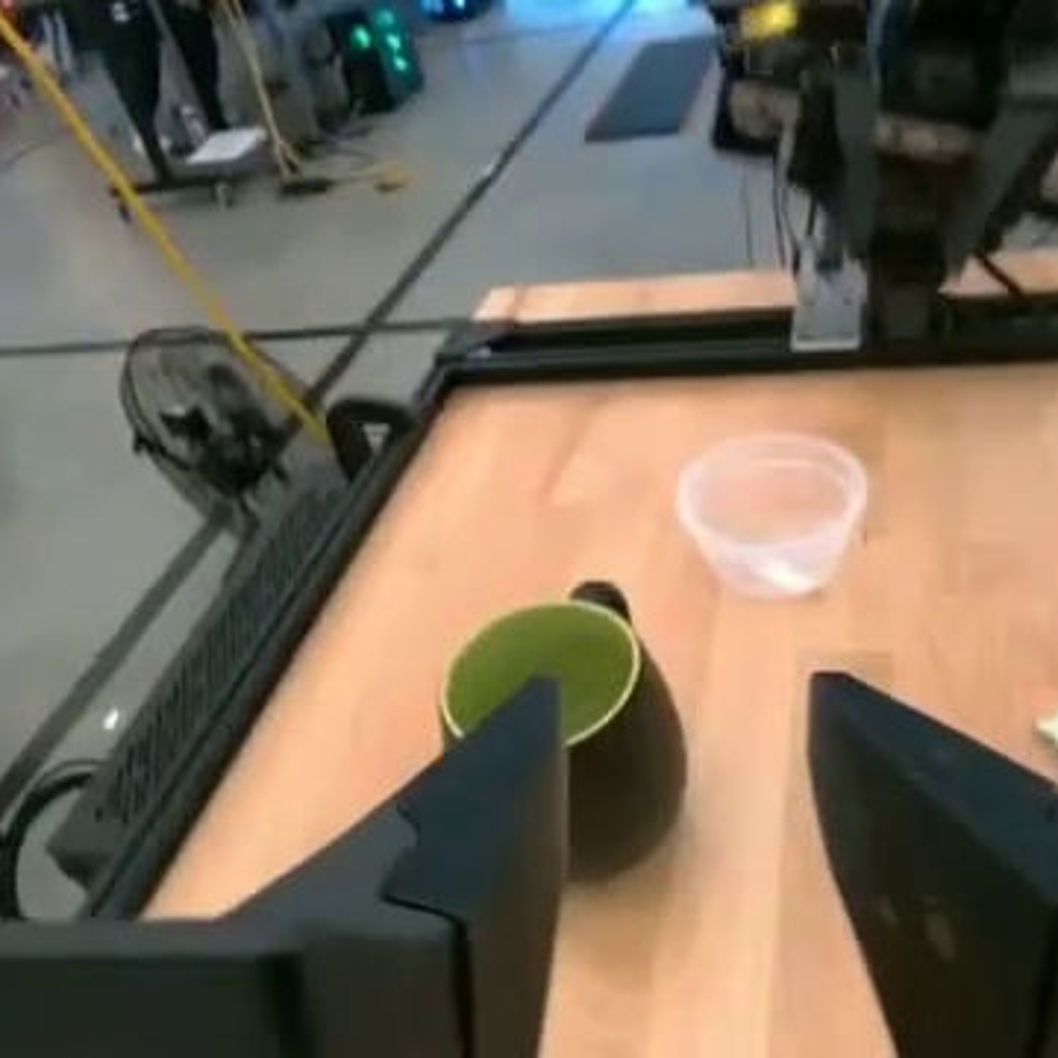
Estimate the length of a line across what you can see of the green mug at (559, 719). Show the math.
True size ≈ 11.7 cm
Edges: (509, 616), (629, 864)
Size in pixels = √((629 - 509)² + (864 - 616)²) = 276 px
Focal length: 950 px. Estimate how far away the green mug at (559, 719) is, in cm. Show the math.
Distance from the camera = focal length · true size / size in pixels = 950 · 11.7 / 276 = 40.3 cm
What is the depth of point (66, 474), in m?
2.622
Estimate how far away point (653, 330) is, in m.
0.786
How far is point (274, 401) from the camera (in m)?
1.845
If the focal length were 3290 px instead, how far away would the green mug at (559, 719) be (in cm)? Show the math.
Distance from the camera = focal length · true size / size in pixels = 3290 · 11.7 / 276 = 139.5 cm
